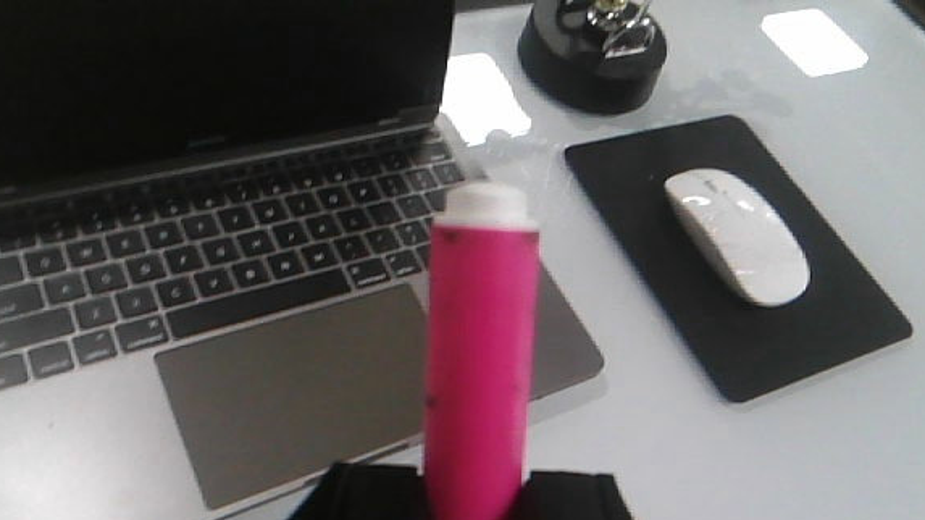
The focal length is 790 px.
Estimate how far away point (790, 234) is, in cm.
51.1
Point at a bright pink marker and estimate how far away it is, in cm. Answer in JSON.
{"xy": [486, 234], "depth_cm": 9.9}
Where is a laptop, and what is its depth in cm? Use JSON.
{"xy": [199, 186], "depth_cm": 44.2}
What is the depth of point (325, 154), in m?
0.477
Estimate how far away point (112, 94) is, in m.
0.406
